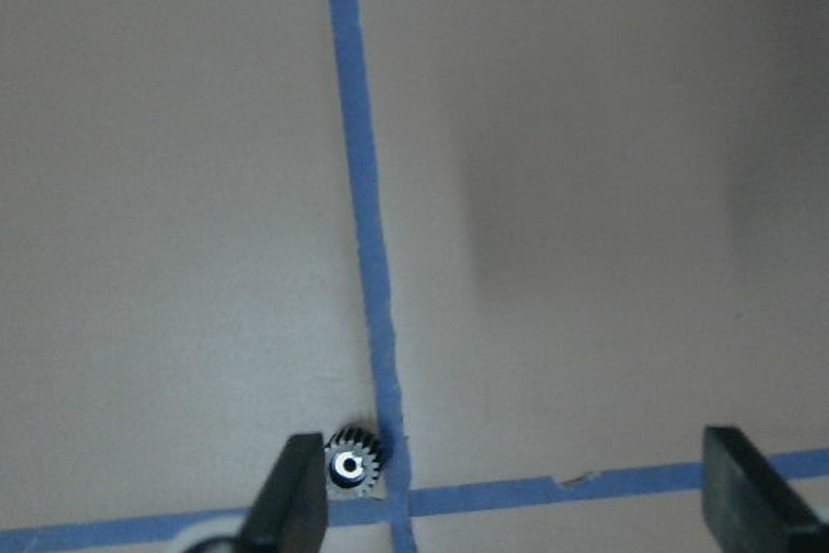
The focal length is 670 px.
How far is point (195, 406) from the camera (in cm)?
24.1
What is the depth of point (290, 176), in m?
0.23
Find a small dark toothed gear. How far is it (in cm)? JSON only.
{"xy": [353, 448], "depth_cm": 23.4}
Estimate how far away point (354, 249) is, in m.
0.23
